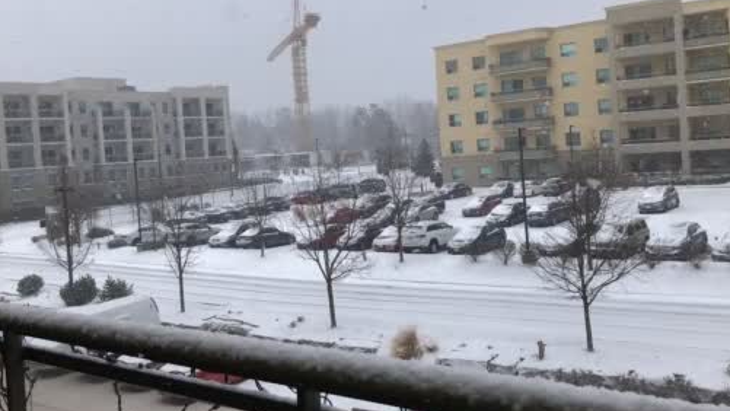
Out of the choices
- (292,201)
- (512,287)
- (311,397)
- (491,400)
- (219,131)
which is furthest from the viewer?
(219,131)

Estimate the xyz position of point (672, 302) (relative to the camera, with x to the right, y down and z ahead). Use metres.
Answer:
(6.54, 2.06, 16.79)

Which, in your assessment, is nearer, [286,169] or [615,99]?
[615,99]

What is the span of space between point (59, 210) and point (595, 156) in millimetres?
22950

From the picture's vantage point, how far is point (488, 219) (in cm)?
2748

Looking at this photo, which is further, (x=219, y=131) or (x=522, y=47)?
(x=219, y=131)

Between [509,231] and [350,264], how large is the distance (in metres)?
7.49

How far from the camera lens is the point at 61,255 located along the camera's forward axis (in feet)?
95.1

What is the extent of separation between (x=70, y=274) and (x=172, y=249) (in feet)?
9.66

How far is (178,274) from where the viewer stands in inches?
883

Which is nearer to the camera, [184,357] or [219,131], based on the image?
[184,357]

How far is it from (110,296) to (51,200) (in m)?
28.9

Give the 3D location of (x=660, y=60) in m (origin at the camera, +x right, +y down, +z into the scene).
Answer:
(14.68, -7.20, 38.93)

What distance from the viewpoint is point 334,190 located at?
1505 inches

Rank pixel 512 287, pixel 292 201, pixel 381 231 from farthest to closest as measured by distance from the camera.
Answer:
pixel 292 201
pixel 381 231
pixel 512 287

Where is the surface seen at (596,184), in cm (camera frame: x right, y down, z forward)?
(724, -66, 2459)

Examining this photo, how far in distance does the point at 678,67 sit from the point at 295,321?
89.1ft

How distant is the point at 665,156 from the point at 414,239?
20149 millimetres

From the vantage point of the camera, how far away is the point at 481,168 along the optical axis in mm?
45073

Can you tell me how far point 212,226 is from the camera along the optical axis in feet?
115

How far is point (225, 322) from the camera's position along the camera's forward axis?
16.7 metres

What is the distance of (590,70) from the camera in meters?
40.9

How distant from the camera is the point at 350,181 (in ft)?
151
